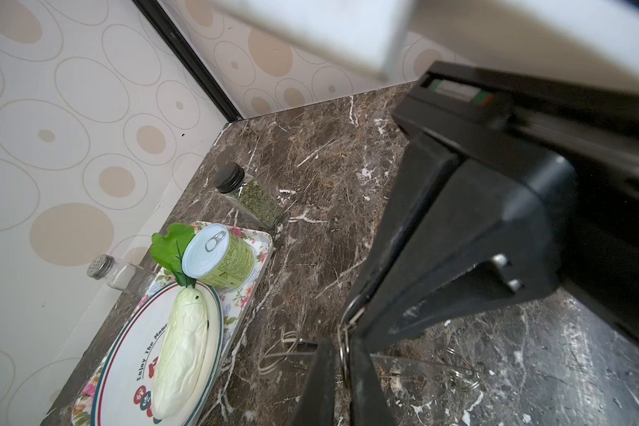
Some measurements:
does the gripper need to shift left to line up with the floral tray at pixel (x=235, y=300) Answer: yes
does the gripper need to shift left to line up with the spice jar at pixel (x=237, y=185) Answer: yes
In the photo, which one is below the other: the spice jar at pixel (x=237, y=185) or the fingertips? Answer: the fingertips
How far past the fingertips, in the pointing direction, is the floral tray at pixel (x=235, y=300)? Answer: 19.1 cm
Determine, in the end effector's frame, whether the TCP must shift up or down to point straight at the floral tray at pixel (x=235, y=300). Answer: down
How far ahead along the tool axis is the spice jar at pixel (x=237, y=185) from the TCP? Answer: 24.4 cm
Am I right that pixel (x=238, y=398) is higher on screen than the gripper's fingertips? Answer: no
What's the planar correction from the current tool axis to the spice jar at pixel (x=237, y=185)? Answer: left: 14.0 cm, down: 2.6 cm
